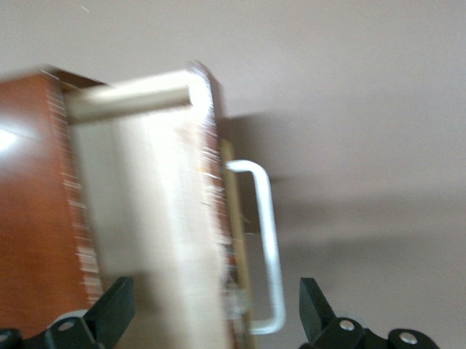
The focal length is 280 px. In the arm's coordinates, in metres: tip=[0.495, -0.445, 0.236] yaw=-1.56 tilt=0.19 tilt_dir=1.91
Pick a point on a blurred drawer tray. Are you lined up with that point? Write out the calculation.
Blurred drawer tray: at (145, 217)
Spot straight below the gripper: (240, 235)
Offset right in the image: about -0.110 m
Offset up in the image: about 0.000 m
Image right, in the arm's axes = (cos(yaw), sin(yaw)) = (cos(-1.56), sin(-1.56)) = (0.011, -1.000)
Image up, in the arm's axes = (-sin(yaw), cos(yaw)) = (1.000, 0.011)
Move = offset right * image right + offset up * image up = -0.110 * (0.011, -1.000) + 0.000 * (1.000, 0.011) = (-0.001, 0.110) m
Target = tip + move = (0.495, -0.445) + (-0.001, 0.110) = (0.494, -0.335) m
Length of the move = sqrt((-0.001)^2 + 0.110^2) = 0.110 m
Lined up (within 0.02 m)? 0.110 >= 0.02, so no
